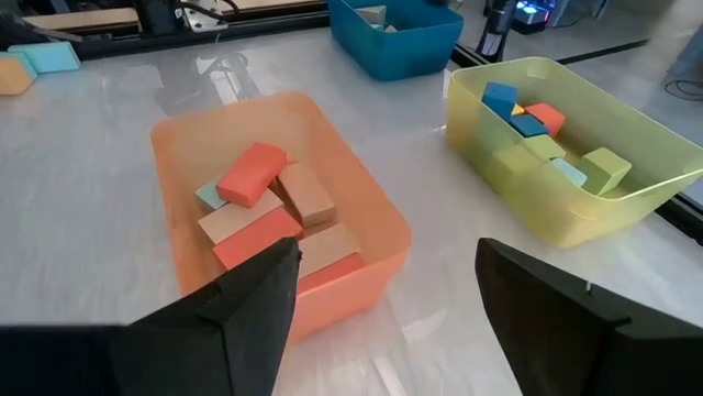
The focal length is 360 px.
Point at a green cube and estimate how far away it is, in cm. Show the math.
Pixel: (604, 166)
Edge pixels: (582, 157), (618, 184)
Apparent size = sqrt((618 - 582)^2 + (184 - 157)^2) = 45 px
Real size ≈ 4.0 cm
Depth = focal length * real size / apparent size = 360 * 4.0 / 45 = 32.0 cm
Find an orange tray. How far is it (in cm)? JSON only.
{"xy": [199, 139], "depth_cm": 28.5}
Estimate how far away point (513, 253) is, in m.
0.092
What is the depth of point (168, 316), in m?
0.061
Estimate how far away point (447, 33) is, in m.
0.435
